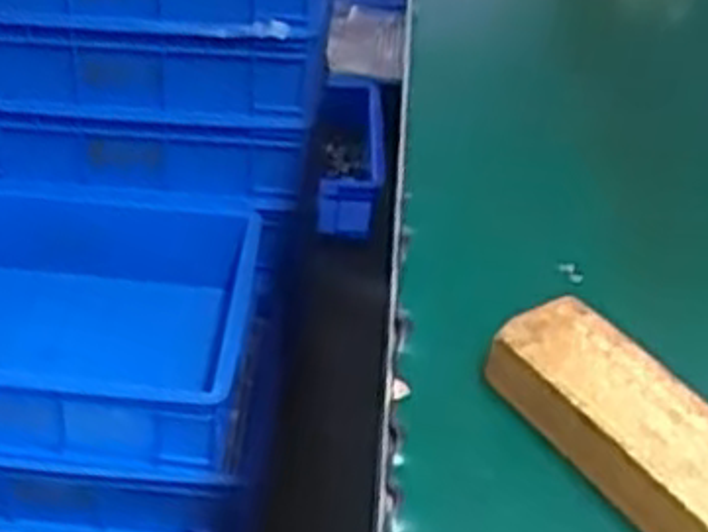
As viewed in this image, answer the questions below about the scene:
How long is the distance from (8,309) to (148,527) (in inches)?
11.71

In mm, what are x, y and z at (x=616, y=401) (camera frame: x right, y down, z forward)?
(84, 44, 397)

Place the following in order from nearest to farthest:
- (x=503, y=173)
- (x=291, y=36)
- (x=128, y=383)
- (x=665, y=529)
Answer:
(x=665, y=529) → (x=503, y=173) → (x=128, y=383) → (x=291, y=36)

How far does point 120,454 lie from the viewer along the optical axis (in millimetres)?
1084

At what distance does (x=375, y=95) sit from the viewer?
1801 millimetres

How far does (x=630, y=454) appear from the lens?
0.380 meters

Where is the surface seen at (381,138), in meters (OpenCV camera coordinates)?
(0.039, -0.194, 1.804)

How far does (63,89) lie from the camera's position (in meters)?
1.195

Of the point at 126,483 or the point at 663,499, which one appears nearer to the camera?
the point at 663,499

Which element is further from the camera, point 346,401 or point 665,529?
point 346,401

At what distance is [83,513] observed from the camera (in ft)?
3.693

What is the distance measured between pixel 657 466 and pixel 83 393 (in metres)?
0.737

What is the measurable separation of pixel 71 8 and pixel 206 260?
1.010 ft

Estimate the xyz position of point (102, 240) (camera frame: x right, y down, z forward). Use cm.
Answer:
(-27.8, -2.8, 127.5)

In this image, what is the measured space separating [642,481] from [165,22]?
2.851ft

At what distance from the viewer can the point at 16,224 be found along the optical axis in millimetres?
1268

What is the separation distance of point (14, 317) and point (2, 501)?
214 millimetres

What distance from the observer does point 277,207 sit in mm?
1258

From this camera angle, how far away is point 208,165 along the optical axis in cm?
124.4

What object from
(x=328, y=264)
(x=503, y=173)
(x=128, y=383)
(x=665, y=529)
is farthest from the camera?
(x=328, y=264)

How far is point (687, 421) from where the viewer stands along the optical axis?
394mm

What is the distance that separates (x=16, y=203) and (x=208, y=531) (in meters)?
0.420

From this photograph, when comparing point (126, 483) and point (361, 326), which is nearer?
point (126, 483)
